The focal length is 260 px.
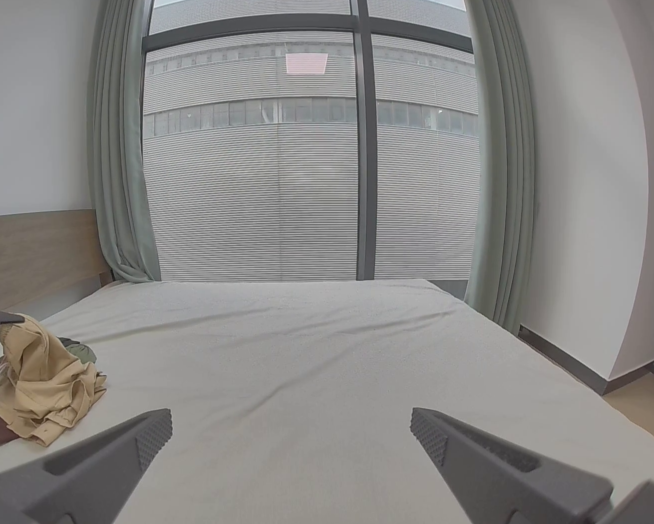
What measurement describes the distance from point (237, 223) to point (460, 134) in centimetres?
149.7

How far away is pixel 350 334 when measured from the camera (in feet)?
2.669

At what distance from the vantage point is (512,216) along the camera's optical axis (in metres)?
1.404

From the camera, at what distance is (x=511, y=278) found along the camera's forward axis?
1472 mm

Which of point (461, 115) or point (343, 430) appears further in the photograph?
point (461, 115)

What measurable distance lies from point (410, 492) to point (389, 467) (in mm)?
56

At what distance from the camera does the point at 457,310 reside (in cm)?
104.2

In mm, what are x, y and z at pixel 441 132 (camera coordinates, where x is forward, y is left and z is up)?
(1467, -714, 795)

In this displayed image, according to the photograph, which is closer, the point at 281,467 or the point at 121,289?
the point at 281,467

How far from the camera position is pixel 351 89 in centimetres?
145.6

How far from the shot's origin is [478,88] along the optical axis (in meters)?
1.352

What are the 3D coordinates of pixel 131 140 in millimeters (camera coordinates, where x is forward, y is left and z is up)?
(1148, 1083, 723)

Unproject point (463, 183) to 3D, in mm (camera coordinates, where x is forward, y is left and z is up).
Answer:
(1529, -864, 493)

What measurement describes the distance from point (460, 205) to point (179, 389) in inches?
67.32

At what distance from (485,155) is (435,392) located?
1.438m

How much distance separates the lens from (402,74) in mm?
1392

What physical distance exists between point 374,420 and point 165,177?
162.3 cm

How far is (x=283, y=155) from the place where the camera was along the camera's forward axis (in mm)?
1464

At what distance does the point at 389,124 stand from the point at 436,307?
105.6 cm

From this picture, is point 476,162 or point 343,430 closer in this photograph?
point 343,430

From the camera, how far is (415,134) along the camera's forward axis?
1.454 meters

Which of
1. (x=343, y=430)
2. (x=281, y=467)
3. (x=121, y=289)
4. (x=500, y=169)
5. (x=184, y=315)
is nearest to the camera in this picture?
(x=281, y=467)

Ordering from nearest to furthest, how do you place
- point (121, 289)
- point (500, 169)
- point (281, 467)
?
1. point (281, 467)
2. point (121, 289)
3. point (500, 169)
